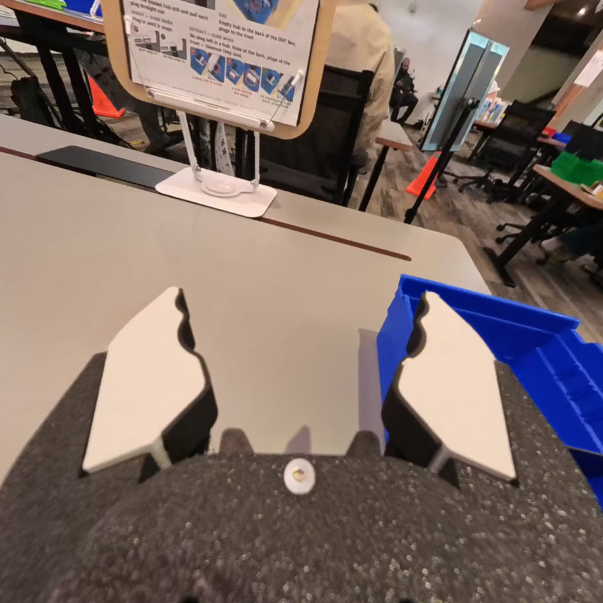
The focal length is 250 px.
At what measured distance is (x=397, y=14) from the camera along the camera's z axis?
16.340ft

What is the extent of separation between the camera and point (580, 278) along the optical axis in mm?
2350

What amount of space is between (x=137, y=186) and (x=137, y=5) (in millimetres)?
265

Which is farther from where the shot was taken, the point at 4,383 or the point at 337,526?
the point at 4,383

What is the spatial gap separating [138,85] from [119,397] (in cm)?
57.5

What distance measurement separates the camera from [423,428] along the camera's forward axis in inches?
2.43

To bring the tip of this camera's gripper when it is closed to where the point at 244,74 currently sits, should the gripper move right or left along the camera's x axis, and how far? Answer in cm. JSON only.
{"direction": "left", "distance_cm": 9.1}

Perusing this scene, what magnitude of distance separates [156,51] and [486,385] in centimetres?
59.9

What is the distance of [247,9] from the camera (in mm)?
361

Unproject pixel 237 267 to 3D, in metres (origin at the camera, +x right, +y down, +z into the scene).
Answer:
(-0.100, -0.053, 0.396)

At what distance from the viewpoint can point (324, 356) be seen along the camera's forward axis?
0.31 m

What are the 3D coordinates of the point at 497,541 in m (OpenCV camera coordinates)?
(0.032, 0.040, 0.042)

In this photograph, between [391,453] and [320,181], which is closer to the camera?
[391,453]

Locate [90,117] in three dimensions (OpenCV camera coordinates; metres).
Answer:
(-1.653, -1.442, 1.980)

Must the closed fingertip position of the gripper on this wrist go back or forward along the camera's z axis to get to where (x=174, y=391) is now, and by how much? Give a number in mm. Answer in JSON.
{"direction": "back", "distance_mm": 74}

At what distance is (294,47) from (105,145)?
1.702 feet

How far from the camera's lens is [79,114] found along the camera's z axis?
84.97 inches

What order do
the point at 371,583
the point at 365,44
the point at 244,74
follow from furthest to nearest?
the point at 365,44 > the point at 244,74 > the point at 371,583

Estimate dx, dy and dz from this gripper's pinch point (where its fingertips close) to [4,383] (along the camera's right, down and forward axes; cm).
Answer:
(-26.3, 8.2, 8.0)

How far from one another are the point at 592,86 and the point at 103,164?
7902mm

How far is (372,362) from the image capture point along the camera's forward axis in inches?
12.54

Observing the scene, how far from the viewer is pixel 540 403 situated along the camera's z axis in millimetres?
296

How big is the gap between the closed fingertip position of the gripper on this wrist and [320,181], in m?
1.17

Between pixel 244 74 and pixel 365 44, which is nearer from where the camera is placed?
pixel 244 74

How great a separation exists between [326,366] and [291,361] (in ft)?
0.14

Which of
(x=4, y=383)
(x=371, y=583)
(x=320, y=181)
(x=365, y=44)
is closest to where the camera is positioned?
(x=371, y=583)

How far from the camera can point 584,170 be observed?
1643 mm
